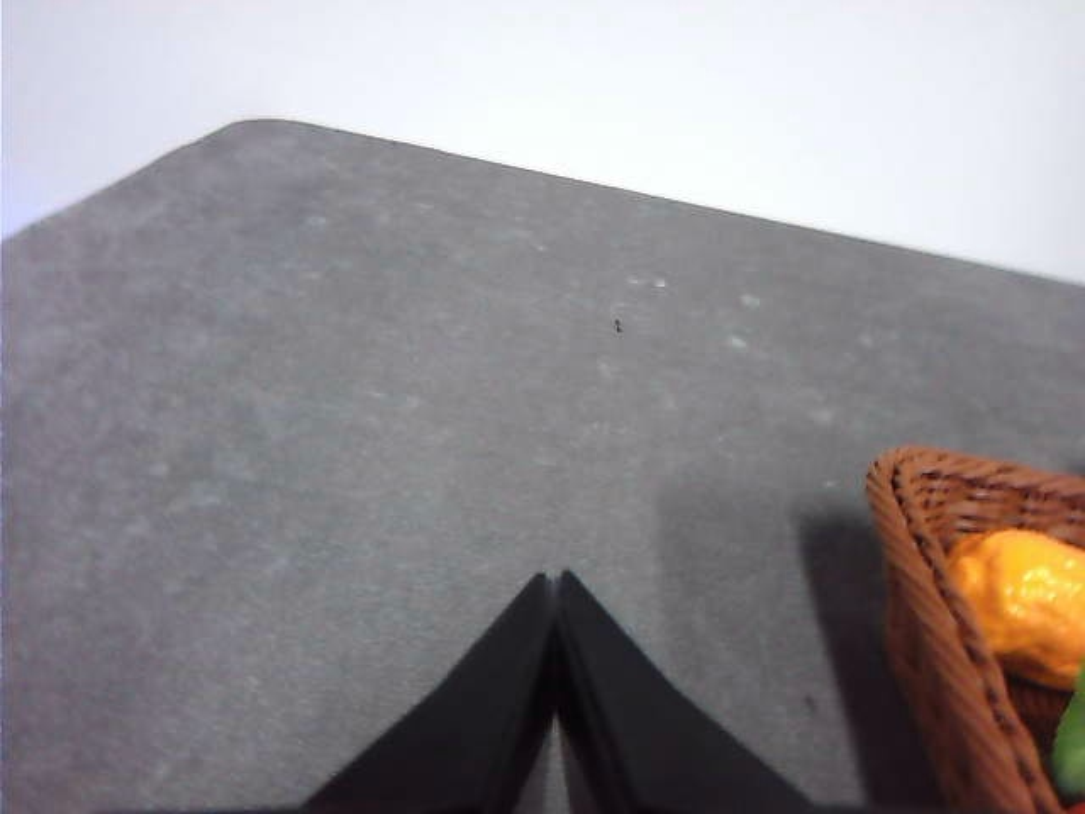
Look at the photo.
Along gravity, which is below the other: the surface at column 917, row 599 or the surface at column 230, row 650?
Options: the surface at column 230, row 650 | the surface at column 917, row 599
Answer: the surface at column 230, row 650
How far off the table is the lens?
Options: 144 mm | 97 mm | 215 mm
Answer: 215 mm
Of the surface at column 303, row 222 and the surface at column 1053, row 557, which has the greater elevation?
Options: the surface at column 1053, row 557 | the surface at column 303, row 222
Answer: the surface at column 1053, row 557
